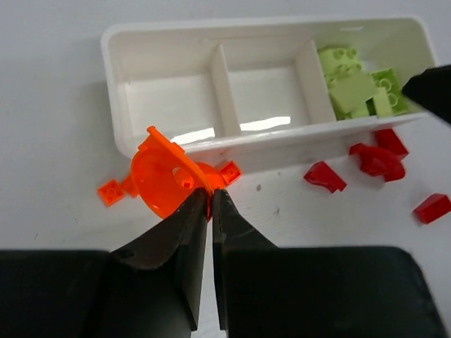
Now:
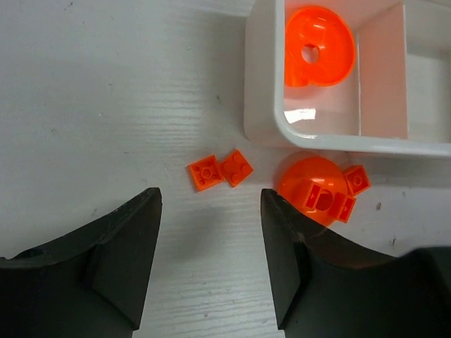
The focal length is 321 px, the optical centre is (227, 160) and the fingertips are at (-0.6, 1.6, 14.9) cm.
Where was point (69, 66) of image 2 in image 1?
[1, 143]
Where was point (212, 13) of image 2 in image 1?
[94, 82]
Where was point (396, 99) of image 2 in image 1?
[230, 109]
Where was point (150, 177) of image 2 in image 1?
[71, 204]
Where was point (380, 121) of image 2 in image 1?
[230, 126]
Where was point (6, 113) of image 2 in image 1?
out of view
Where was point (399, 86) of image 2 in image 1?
[229, 100]
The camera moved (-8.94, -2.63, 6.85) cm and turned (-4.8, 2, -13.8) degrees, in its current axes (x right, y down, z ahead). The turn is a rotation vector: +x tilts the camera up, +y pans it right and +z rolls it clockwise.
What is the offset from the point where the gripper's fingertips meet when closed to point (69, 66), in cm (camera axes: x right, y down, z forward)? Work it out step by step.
Same point in image 1: (1, 143)
Lens distortion: small
Without the rotation = (1, 143) rotated by (4.8, -2, 13.8) degrees = (-5, 58)
Parallax in x = -5 - 69 = -74 px
Pixels from centre = -5 - 227 = -232 px
Depth = (focal length * move right - pixels from centre * move ahead) / parallax = (321 * (-8.94) - (-232) * 6.85) / (-74) = (-2869.74 - (-1589.2)) / (-74) = -1280.54 / (-74) = 17.3 cm
Right of the camera = (x - centre x) * depth / focal length = (69 - 227) * 17.3 / 321 = -8.5 cm
Down from the camera = (y - centre y) * depth / focal length = (66 - 160) * 17.3 / 321 = -5.1 cm
Offset = (right, down, depth) - fingertips = (-8.5, -5.1, 17.3) - (-0.6, 1.6, 14.9) = (-7.9, -6.7, 2.4) cm
Is that point where the fingertips would close? no
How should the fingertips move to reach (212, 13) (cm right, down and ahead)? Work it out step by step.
Same point in image 1: (94, 82)
Lens distortion: small
Without the rotation = (94, 82) rotated by (4.8, -2, 13.8) degrees = (104, 19)
Parallax in x = 104 - 212 = -108 px
Pixels from centre = 104 - 227 = -123 px
Depth = (focal length * move right - pixels from centre * move ahead) / parallax = (321 * (-8.94) - (-123) * 6.85) / (-108) = (-2869.74 - (-842.55)) / (-108) = -2027.19 / (-108) = 18.8 cm
Right of the camera = (x - centre x) * depth / focal length = (212 - 227) * 18.8 / 321 = -0.9 cm
Down from the camera = (y - centre y) * depth / focal length = (13 - 160) * 18.8 / 321 = -8.6 cm
Offset = (right, down, depth) - fingertips = (-0.9, -8.6, 18.8) - (-0.6, 1.6, 14.9) = (-0.3, -10.2, 3.9) cm
Is that point where the fingertips would close? no
